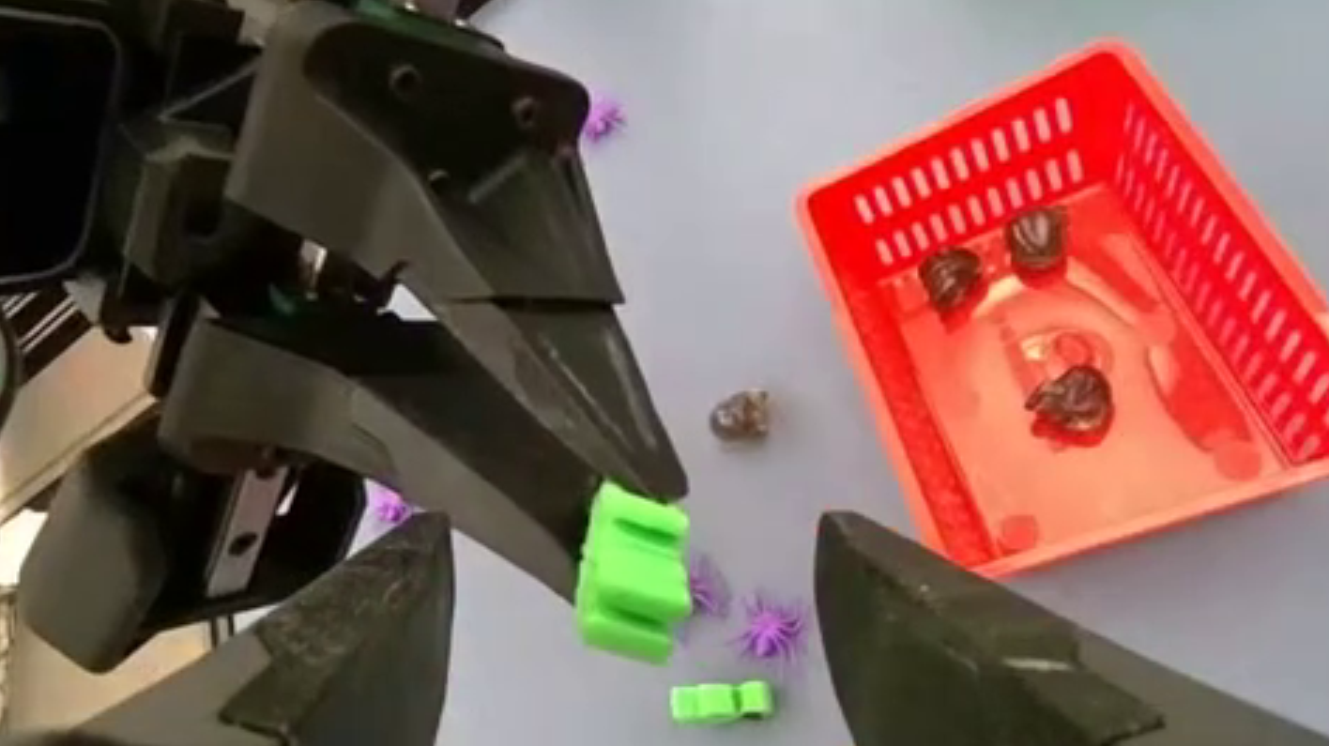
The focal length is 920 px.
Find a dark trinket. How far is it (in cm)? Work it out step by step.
Position in the image: (1071, 401)
Edge pixels: (1055, 425), (1097, 369)
Apparent size = √((1097 - 1055)² + (425 - 369)²) = 70 px
True size ≈ 2.2 cm
Depth = focal length × true size / apparent size = 920 × 2.2 / 70 = 28.9 cm
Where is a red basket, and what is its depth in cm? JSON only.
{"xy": [1183, 305], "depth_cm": 29.6}
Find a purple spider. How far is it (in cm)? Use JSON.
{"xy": [775, 637], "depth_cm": 32.7}
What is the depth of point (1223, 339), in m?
0.282
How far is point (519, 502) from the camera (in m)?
0.125
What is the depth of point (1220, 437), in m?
0.279
